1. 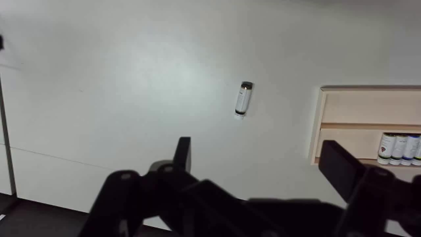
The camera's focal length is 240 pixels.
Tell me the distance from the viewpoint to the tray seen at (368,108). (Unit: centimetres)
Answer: 53.0 cm
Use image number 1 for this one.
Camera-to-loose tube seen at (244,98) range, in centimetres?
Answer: 52.9 cm
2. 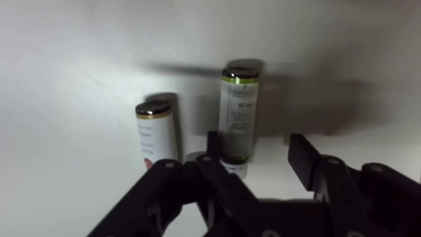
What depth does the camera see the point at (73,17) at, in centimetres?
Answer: 14.9 cm
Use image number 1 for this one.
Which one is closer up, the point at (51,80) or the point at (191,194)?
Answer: the point at (191,194)
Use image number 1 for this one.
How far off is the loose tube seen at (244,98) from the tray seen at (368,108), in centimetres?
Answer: 27.3 cm
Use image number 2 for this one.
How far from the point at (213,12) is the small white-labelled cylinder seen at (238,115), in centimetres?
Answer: 6.6 cm
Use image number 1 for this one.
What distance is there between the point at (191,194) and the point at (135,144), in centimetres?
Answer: 54.9 cm
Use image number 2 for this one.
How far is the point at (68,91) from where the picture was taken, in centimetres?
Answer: 16.5 cm
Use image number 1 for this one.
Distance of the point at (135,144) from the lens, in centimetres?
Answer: 60.7 cm
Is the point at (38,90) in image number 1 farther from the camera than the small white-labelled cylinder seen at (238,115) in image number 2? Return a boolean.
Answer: true
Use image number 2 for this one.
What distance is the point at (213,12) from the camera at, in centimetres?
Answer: 15.0 cm
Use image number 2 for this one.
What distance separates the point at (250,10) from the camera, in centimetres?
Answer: 15.1 cm
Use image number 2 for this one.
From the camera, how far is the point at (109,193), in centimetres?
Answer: 19.6 cm
